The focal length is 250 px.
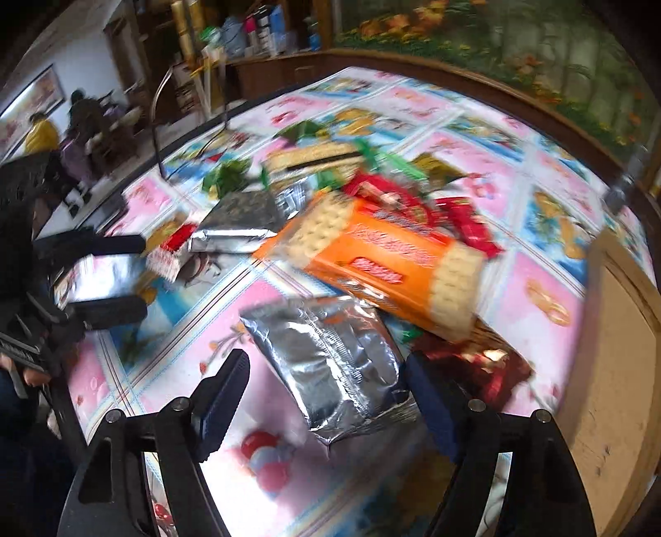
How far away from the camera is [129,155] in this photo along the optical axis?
6.764 ft

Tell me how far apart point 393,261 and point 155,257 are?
6.76 inches

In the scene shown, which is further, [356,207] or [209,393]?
[356,207]

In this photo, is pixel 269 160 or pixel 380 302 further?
pixel 269 160

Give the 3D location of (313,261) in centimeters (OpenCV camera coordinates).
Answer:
(-0.6, -1.2, 12.7)

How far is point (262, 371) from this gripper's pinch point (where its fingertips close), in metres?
0.042

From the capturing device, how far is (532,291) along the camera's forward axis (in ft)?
0.486

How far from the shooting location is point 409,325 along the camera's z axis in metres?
0.134

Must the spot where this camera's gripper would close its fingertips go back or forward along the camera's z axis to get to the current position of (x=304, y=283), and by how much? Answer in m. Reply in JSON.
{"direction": "forward", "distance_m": 0.038}

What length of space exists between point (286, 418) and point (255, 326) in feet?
0.176

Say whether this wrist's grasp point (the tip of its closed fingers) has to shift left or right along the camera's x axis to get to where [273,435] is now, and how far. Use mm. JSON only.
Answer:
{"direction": "left", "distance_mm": 30}

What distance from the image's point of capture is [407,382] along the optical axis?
101mm

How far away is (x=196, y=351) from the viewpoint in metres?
0.146

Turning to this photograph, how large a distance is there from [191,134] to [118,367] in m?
0.375

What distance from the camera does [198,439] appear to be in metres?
0.061

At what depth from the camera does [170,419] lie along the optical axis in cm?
6.2

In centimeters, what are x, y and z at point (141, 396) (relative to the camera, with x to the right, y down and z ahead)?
(-12.8, 7.7, 12.8)

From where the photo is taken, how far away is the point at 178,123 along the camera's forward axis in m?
2.391

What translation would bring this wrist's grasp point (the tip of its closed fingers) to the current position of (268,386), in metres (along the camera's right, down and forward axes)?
(-0.034, 0.021, 0.004)

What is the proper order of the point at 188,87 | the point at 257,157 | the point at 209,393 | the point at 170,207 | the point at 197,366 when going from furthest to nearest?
the point at 188,87
the point at 257,157
the point at 170,207
the point at 197,366
the point at 209,393

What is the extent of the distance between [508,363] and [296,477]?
4.91 inches

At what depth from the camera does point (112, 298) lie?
0.346 ft

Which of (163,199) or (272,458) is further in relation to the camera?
(163,199)

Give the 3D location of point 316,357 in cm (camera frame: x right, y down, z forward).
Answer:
(-0.4, 3.2, 10.9)

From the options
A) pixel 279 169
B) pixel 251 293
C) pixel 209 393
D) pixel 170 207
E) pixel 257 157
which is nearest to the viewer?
pixel 209 393

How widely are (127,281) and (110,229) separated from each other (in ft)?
0.404

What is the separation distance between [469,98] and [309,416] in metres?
0.588
